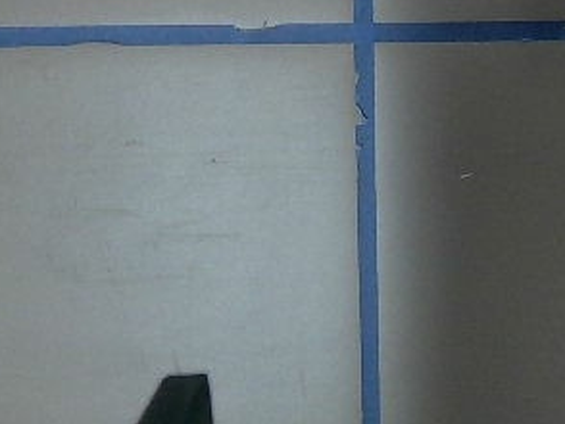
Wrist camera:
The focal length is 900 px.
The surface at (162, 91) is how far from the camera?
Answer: Approximately 0.464 m.
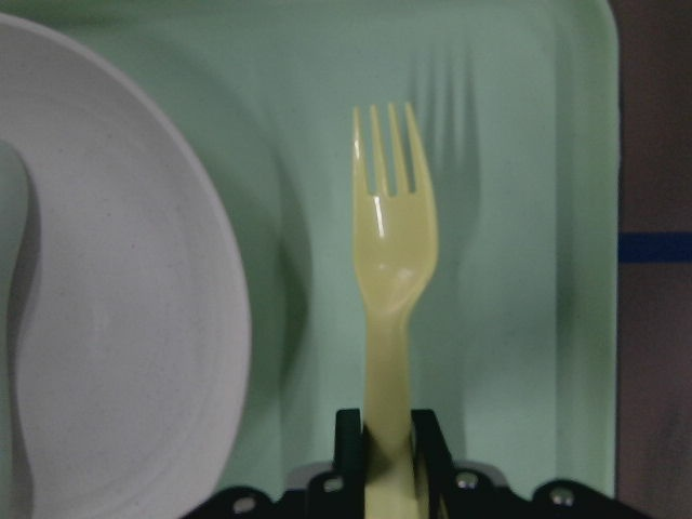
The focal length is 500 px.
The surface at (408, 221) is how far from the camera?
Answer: Approximately 0.161 m.
